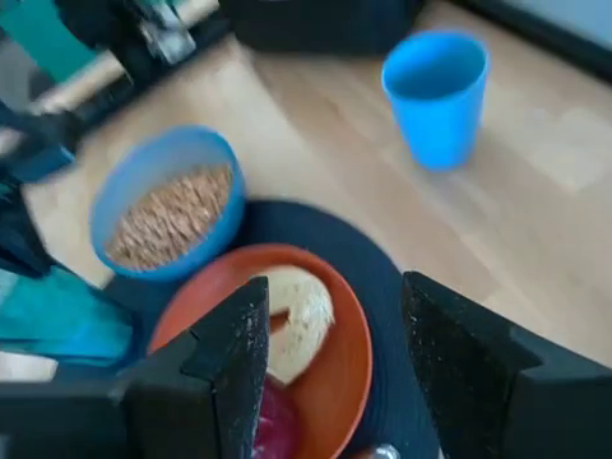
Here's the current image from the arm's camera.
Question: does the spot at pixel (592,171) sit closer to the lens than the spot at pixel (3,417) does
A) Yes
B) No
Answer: B)

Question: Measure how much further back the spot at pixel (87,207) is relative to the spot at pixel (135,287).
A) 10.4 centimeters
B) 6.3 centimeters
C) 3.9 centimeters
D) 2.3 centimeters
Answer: A)

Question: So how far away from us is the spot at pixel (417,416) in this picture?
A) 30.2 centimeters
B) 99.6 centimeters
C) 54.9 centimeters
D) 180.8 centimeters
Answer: A)

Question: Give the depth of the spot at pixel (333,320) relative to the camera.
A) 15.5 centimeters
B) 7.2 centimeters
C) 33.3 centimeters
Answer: C)

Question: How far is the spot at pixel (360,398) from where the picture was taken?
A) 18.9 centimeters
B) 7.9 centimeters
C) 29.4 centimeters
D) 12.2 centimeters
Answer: C)

